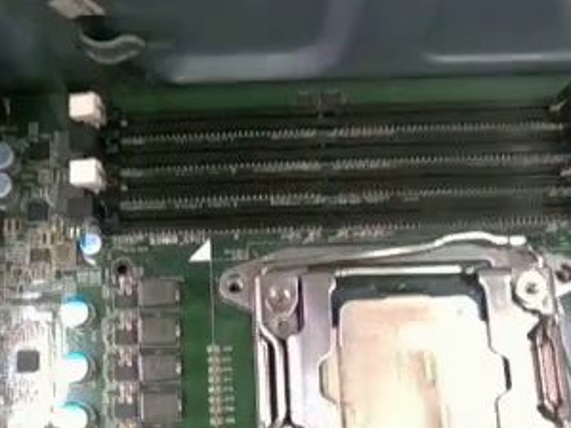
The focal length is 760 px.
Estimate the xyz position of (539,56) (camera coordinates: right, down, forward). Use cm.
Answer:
(7.5, -4.7, 23.6)

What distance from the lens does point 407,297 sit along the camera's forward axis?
0.696 feet

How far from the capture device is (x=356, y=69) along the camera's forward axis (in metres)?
0.235

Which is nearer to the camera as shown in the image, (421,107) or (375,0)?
(375,0)

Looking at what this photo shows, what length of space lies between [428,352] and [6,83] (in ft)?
0.479

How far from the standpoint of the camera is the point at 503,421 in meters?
0.205

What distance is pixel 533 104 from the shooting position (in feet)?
0.774

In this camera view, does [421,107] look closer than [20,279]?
No

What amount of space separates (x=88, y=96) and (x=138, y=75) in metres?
0.024

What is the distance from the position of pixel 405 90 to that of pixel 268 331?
86 mm

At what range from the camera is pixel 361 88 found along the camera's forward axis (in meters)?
0.237

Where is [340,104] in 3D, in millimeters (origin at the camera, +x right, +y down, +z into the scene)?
(16, -33, 234)

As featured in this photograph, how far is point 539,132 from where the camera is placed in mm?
234

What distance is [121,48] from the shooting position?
0.212m

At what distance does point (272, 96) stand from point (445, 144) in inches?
2.11

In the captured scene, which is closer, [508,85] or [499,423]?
[499,423]

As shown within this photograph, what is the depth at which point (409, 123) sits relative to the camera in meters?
0.233
